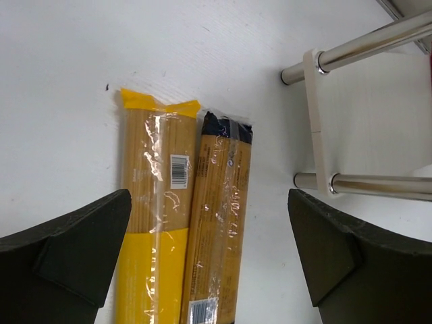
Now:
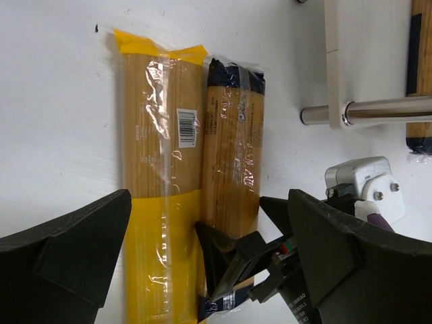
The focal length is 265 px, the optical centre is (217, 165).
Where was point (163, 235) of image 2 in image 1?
[153, 269]
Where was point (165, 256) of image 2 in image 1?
[153, 289]
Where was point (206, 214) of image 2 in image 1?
[192, 251]
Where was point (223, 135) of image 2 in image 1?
[211, 178]
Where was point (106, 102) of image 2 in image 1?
[110, 148]
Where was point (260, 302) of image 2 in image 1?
out of view
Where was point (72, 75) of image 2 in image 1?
[83, 125]
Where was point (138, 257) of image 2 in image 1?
[127, 289]
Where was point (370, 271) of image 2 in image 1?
on the gripper
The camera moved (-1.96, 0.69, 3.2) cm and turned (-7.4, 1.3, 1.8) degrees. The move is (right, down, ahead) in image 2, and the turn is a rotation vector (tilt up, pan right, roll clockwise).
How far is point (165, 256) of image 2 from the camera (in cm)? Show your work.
Same point in image 1: (153, 289)
Lens distortion: small
With the camera's turn undone = (153, 289) rotated by (7.4, -1.3, -1.8) degrees = (153, 252)
Disparity in x = 153 - 165 = -12 px
Pixels from centre = 153 - 217 = -64 px
Depth = (focal length * move right - pixels from centre * move ahead) / disparity = (265 * (-1.96) - (-64) * 3.2) / (-12) = (-519.4 - (-204.8)) / (-12) = -314.6 / (-12) = 26.2 cm
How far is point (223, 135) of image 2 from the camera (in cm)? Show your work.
Same point in image 1: (211, 178)
Lens distortion: small
With the camera's turn undone = (211, 178) rotated by (7.4, -1.3, -1.8) degrees = (205, 144)
Disparity in x = 205 - 223 = -18 px
Pixels from centre = 205 - 217 = -12 px
Depth = (focal length * move right - pixels from centre * move ahead) / disparity = (265 * (-1.96) - (-12) * 3.2) / (-18) = (-519.4 - (-38.4)) / (-18) = -481 / (-18) = 26.7 cm
